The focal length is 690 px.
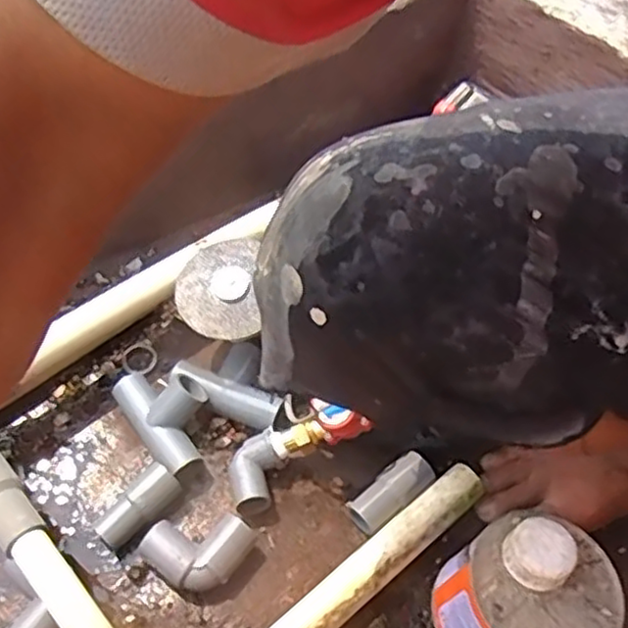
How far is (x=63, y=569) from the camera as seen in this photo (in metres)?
0.449

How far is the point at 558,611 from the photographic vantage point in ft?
1.493

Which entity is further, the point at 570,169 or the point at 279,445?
the point at 279,445

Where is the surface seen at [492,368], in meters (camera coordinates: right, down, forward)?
(0.078, 0.024, 0.309)

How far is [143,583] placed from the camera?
1.718 ft

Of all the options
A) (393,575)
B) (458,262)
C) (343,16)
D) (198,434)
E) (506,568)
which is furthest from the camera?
(198,434)

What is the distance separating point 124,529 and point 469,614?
0.264 meters

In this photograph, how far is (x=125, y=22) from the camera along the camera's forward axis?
16.7cm

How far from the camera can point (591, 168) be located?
31.7 centimetres

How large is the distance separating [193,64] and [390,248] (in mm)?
129

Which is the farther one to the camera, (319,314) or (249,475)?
(249,475)

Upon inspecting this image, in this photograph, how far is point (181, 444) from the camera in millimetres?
562

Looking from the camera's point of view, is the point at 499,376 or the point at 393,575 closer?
the point at 499,376

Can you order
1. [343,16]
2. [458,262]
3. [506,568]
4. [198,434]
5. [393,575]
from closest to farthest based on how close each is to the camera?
[343,16] → [458,262] → [506,568] → [393,575] → [198,434]

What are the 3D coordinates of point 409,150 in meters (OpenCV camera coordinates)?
(0.041, -0.071, 0.309)

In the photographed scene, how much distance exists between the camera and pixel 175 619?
0.510 metres

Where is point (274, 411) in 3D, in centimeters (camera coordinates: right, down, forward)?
(-3.4, 8.5, 59.2)

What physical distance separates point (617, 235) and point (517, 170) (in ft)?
0.169

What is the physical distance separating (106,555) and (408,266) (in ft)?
1.278

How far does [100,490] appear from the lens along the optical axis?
0.568 metres

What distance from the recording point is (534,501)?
0.563m

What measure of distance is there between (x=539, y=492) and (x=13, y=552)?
402 millimetres
